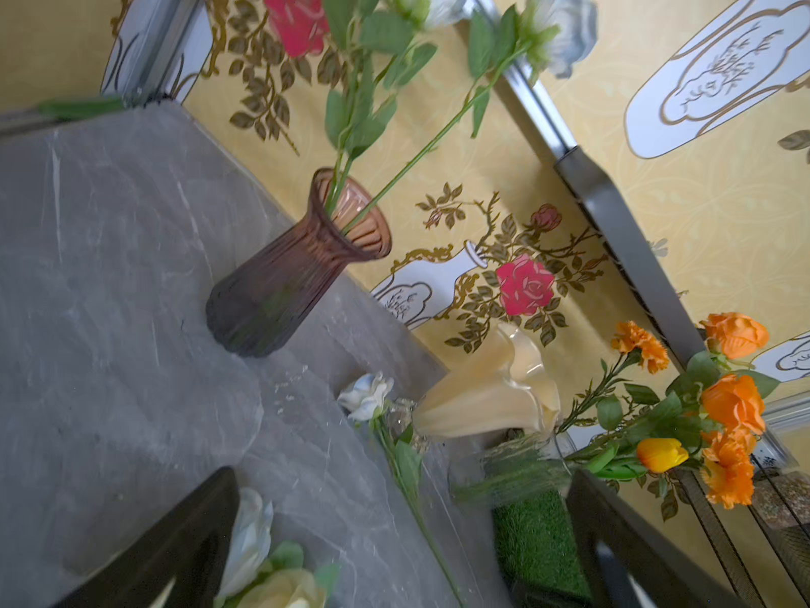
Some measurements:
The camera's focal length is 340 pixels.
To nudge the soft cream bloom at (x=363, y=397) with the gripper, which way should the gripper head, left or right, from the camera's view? Left
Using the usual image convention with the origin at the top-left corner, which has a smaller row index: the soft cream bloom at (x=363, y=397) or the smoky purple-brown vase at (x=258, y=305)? The smoky purple-brown vase
